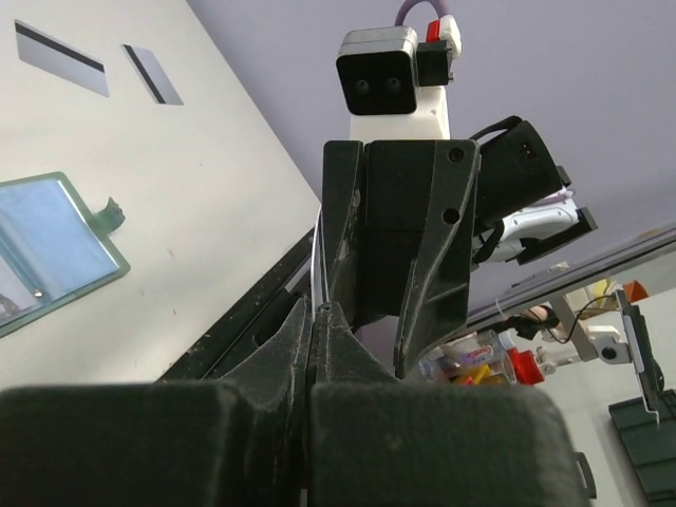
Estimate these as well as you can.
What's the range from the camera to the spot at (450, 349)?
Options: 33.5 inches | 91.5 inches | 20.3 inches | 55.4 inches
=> 33.5 inches
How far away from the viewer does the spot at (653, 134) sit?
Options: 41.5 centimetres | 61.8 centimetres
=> 61.8 centimetres
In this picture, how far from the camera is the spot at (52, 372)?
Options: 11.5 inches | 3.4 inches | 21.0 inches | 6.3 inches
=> 11.5 inches
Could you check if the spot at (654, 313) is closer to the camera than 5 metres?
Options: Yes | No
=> Yes
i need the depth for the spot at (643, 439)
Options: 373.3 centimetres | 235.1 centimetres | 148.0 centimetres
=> 235.1 centimetres
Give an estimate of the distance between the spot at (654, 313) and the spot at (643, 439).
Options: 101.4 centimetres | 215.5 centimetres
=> 101.4 centimetres
